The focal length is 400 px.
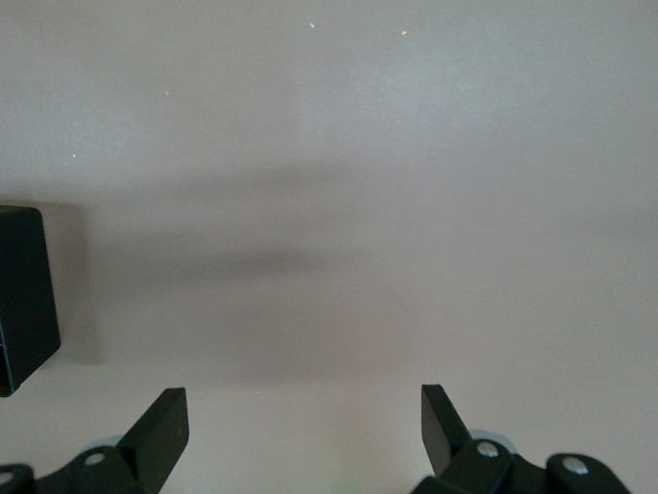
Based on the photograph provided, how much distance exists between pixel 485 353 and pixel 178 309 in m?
0.454

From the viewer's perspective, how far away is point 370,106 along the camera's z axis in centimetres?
49.0

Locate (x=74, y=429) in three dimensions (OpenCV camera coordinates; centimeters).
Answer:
(-43.0, 30.3, 66.0)

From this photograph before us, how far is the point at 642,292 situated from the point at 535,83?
1.049 ft

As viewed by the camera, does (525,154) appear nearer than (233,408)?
Yes

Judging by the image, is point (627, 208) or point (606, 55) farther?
point (627, 208)

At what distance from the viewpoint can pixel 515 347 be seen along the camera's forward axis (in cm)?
57.0

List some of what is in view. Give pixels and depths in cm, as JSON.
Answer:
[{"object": "box", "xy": [21, 310], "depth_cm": 51.5}]

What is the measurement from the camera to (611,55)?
0.459 m

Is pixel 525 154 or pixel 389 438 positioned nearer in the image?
pixel 525 154

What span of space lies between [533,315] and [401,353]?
0.630ft

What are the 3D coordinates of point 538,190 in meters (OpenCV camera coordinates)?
(0.265, -0.074, 0.507)

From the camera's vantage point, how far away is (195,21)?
47.4 centimetres

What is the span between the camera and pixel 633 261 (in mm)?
525

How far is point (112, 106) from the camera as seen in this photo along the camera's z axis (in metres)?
0.508

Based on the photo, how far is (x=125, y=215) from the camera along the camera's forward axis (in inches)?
21.60

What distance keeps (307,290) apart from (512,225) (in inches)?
11.37

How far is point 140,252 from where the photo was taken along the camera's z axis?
22.16 inches
